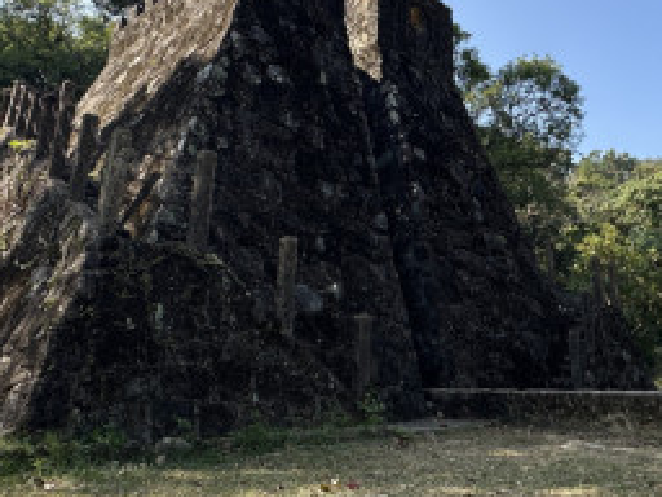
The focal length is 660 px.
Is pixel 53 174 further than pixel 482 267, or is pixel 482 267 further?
pixel 482 267

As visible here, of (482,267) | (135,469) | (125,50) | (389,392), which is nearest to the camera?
(135,469)

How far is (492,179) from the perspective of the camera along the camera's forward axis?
48.2 ft

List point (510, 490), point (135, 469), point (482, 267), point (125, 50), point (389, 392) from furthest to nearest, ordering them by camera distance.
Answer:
point (125, 50)
point (482, 267)
point (389, 392)
point (135, 469)
point (510, 490)

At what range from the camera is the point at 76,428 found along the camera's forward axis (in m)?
6.72

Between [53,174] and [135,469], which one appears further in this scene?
[53,174]

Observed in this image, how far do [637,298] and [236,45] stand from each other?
13.6 m

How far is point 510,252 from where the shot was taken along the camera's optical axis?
13.4 metres

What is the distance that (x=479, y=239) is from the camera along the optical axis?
1302cm

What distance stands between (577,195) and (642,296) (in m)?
17.1

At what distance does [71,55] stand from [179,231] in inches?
774

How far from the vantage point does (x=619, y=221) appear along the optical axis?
2578 cm

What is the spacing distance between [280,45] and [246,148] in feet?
8.17

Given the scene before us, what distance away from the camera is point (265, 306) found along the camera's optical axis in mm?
8578

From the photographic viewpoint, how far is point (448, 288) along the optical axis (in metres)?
11.7

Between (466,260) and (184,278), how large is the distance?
620 centimetres

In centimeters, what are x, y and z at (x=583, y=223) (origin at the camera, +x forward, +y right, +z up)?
(2580, 1025, 105)

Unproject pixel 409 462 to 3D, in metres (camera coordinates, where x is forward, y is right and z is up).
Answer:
(6.49, 0.78, -1.90)

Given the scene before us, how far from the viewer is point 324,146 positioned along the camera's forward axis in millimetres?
11452

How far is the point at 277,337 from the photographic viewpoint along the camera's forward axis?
27.8 feet

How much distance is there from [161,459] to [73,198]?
357 centimetres

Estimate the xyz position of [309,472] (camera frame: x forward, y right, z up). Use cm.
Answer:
(608, -13, -183)

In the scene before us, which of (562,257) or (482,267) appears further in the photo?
(562,257)
